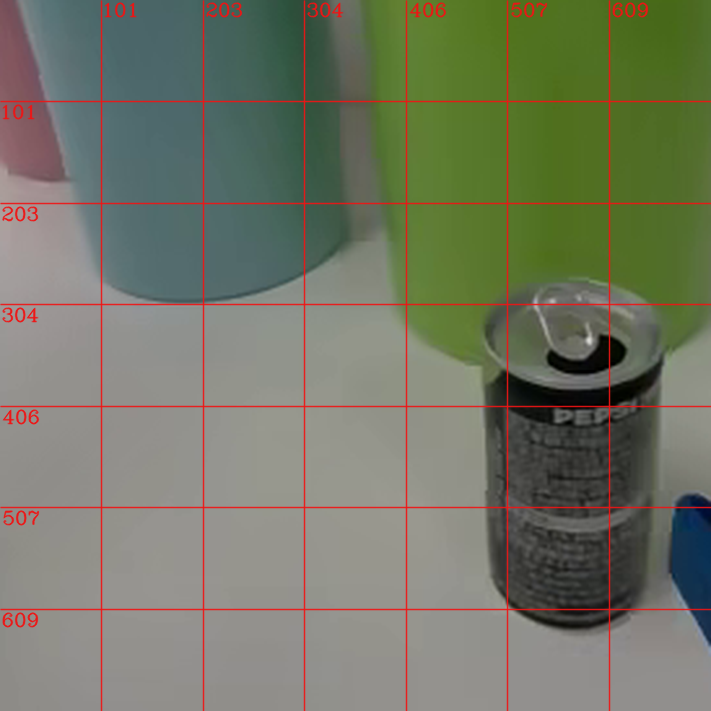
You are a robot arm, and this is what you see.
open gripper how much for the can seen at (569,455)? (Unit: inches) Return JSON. {"estimate_in": 2}
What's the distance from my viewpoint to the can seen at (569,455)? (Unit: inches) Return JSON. {"estimate_in": 11}
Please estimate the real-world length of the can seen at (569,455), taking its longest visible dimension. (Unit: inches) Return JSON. {"estimate_in": 4}
